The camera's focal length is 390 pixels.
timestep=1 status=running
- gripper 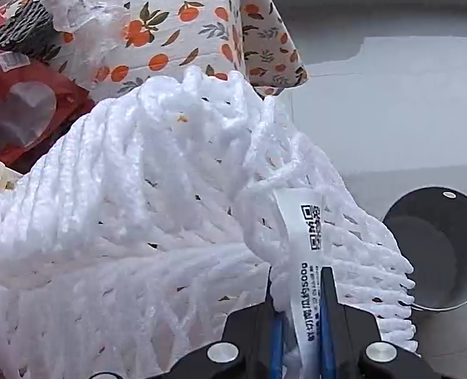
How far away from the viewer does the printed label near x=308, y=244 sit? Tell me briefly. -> Around 10.8 centimeters.
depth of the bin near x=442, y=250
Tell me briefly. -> Roughly 74.8 centimeters.
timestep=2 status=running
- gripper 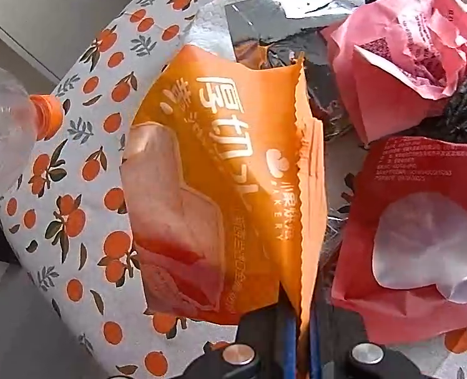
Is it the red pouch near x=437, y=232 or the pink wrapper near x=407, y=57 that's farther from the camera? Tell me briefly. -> The pink wrapper, I'd say.
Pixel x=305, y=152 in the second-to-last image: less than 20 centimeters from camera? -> yep
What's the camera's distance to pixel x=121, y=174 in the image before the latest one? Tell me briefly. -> 12.4 centimeters from the camera.
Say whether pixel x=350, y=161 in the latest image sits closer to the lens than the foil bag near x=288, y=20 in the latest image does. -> nope
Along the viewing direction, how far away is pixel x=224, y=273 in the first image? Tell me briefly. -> Estimated at 12.2 centimeters.
